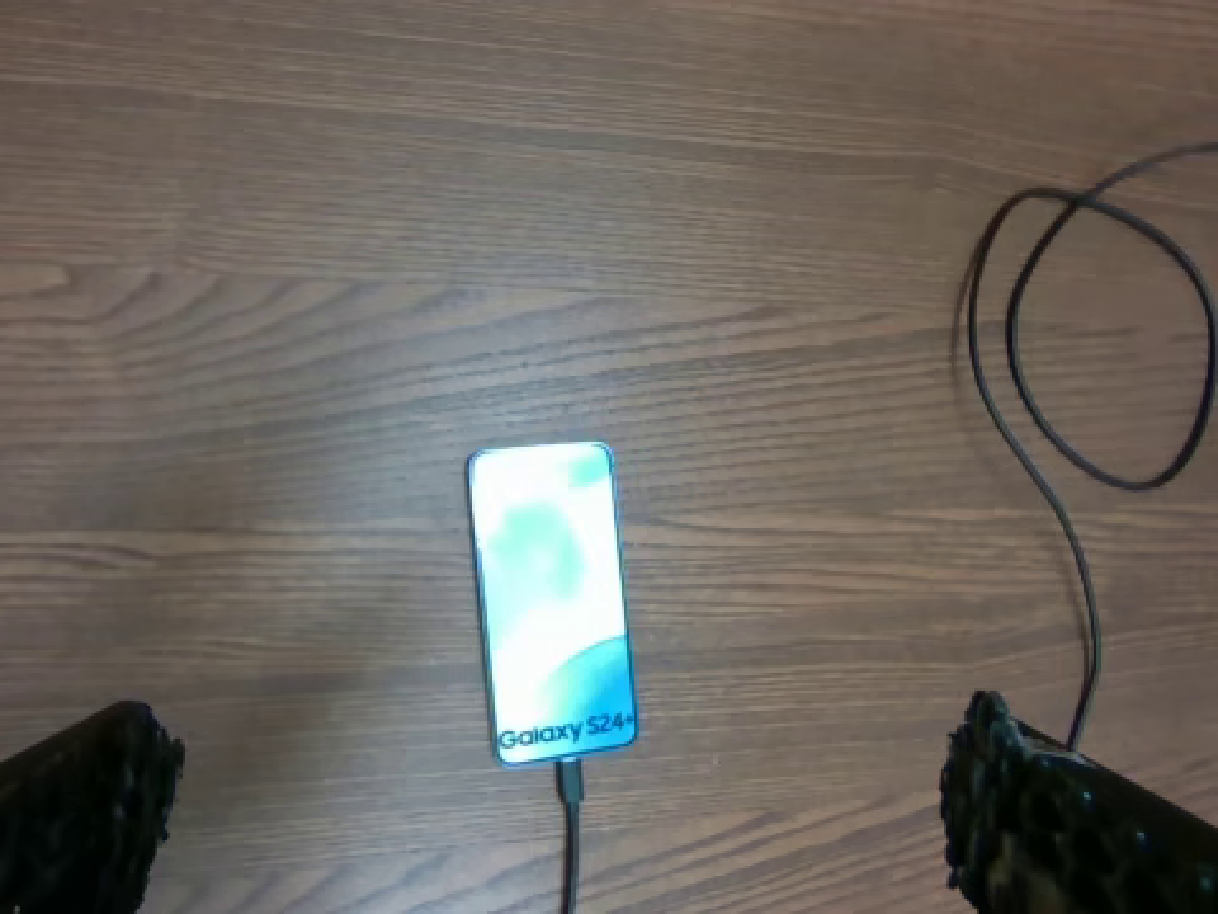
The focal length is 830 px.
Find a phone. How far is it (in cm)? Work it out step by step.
Position in the image: (544, 491)
Endpoints: (538, 447), (568, 756)
Size in the image = √((568 - 538)² + (756 - 447)²) = 310 px
Actual size ≈ 15.7 cm
Distance from the camera = focal length × actual size / size in the image = 830 × 15.7 / 310 = 42.0 cm
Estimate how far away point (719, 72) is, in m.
0.481
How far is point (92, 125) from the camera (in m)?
0.390
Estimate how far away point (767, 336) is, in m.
0.475
